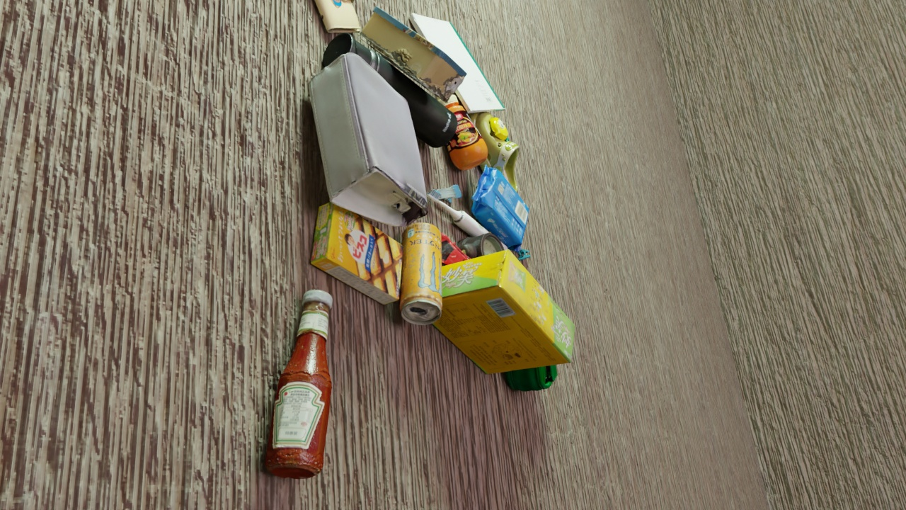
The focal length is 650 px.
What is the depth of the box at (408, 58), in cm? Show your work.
Endpoints: (370, 17), (457, 88)
Physical size ≈ 17.1 cm
Size in pixels = √((457 - 370)² + (88 - 17)²) = 112 px
Distance from the camera = focal length × physical size / size in pixels = 650 × 17.1 / 112 = 99.2 cm
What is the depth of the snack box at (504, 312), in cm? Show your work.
Endpoints: (433, 323), (574, 324)
Physical size ≈ 21.2 cm
Size in pixels = √((574 - 433)² + (324 - 323)²) = 141 px
Distance from the camera = focal length × physical size / size in pixels = 650 × 21.2 / 141 = 97.7 cm
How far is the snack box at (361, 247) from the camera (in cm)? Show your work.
Endpoints: (314, 229), (400, 277)
Physical size ≈ 13.0 cm
Size in pixels = √((400 - 314)² + (277 - 229)²) = 98 px
Distance from the camera = focal length × physical size / size in pixels = 650 × 13.0 / 98 = 86.2 cm
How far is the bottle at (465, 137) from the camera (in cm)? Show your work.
Endpoints: (445, 104), (482, 163)
Physical size ≈ 12.4 cm
Size in pixels = √((482 - 445)² + (163 - 104)²) = 70 px
Distance from the camera = focal length × physical size / size in pixels = 650 × 12.4 / 70 = 115.1 cm
